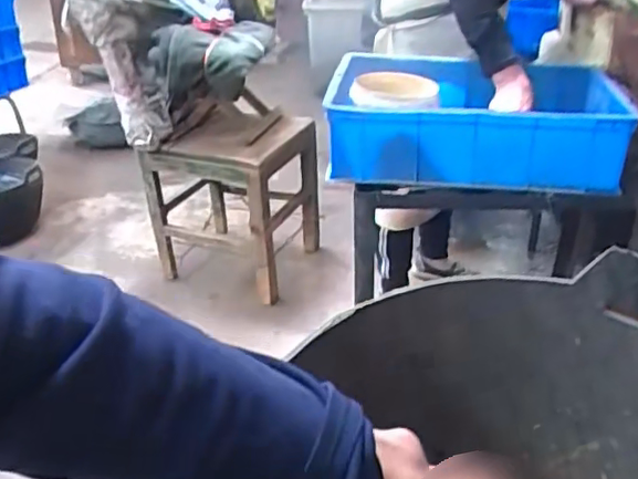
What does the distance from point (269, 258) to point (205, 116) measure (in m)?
0.53

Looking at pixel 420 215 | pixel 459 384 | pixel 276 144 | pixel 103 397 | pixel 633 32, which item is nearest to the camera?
pixel 103 397

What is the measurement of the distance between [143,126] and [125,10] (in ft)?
1.19

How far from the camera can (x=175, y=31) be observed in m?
1.94

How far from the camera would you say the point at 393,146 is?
115.3 cm

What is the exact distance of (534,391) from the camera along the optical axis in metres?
0.52

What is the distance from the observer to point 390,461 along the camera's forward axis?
363 mm

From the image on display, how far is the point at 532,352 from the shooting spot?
0.50 m

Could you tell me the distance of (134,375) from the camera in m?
0.27

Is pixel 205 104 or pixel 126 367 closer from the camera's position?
pixel 126 367

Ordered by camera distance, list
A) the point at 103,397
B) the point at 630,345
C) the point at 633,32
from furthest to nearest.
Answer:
the point at 633,32 → the point at 630,345 → the point at 103,397

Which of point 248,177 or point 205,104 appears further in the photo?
point 205,104

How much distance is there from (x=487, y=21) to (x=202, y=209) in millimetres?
1886

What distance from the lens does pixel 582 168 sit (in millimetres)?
1148

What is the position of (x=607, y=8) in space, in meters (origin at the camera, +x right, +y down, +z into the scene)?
(0.641, -0.513, 1.431)

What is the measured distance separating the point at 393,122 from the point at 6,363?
92.5cm

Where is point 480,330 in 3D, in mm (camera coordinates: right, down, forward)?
(123, 69, 496)

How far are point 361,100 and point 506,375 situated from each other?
2.518 feet

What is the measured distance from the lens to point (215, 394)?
28.8 centimetres

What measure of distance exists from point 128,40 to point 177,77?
17.9cm

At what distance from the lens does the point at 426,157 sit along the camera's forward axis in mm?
1166

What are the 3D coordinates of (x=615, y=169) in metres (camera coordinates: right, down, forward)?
(0.522, -0.123, 1.141)
